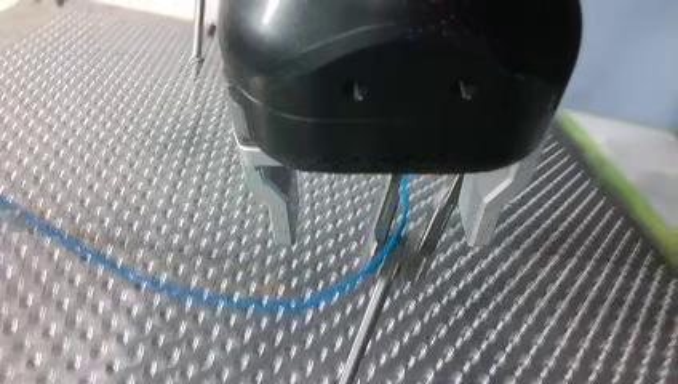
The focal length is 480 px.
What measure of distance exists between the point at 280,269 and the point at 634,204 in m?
0.47

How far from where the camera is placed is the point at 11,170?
0.38 m

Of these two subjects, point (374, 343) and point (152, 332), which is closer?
point (152, 332)

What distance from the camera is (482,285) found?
1.341 ft

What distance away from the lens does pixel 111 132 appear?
461mm

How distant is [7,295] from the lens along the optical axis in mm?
294

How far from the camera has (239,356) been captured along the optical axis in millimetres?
299

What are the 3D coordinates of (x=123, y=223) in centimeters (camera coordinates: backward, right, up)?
(-36.5, -16.5, -1.2)

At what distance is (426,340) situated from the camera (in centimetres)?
34.9

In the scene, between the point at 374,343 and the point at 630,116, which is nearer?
the point at 374,343

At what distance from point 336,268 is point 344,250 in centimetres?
2.4

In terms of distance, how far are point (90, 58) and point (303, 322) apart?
0.44m

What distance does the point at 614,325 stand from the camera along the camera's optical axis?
40.6 centimetres

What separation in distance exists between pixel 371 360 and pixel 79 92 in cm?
40.9

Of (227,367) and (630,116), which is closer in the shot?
(227,367)

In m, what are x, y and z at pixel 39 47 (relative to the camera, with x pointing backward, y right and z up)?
(-0.566, -0.356, 0.186)

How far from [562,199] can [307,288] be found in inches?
13.94

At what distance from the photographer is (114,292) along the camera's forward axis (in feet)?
1.03

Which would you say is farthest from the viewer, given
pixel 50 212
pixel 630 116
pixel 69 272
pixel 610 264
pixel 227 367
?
pixel 630 116

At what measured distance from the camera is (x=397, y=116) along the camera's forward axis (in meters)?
0.08

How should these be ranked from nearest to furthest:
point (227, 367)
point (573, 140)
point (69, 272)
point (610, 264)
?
point (227, 367) < point (69, 272) < point (610, 264) < point (573, 140)

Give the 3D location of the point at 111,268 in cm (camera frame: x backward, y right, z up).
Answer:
(-32.9, -15.8, -4.1)

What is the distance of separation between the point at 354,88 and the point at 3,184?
389 millimetres
